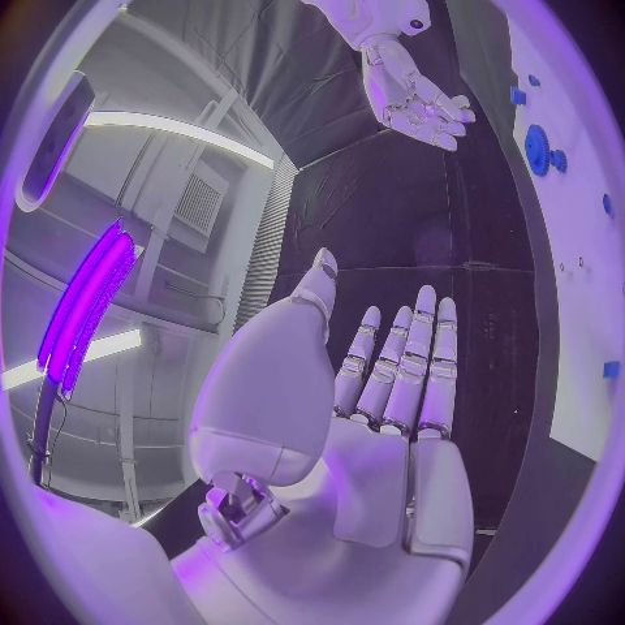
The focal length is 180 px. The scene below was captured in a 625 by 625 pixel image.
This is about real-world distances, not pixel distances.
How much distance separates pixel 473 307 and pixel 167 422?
94.65 inches

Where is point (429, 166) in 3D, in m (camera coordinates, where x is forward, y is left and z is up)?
(0.647, -0.562, 0.590)

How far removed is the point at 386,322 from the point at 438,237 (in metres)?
0.365

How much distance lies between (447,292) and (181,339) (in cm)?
220.2

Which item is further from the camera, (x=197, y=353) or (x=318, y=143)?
(x=197, y=353)

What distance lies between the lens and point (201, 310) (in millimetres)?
1746

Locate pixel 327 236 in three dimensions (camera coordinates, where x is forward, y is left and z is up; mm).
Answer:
(962, -69, 358)

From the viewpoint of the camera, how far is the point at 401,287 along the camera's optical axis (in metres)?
0.669

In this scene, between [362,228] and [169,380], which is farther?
[169,380]

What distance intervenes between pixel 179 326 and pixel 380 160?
6.819 feet

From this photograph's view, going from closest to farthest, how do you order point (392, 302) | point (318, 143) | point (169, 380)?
1. point (392, 302)
2. point (318, 143)
3. point (169, 380)

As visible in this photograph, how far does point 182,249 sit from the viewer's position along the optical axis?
155.3 centimetres

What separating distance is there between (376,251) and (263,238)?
1007mm

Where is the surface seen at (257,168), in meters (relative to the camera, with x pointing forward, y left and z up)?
(1.807, 0.710, 1.430)

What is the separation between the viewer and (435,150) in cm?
62.9

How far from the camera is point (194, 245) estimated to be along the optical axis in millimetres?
1648

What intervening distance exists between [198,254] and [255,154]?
1.077 meters

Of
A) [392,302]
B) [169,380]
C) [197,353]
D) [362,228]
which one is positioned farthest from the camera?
[197,353]

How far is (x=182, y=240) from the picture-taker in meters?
1.529

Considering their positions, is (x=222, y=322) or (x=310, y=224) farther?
(x=222, y=322)

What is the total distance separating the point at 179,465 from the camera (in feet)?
4.416

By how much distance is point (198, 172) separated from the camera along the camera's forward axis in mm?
1491

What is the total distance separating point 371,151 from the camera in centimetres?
87.4
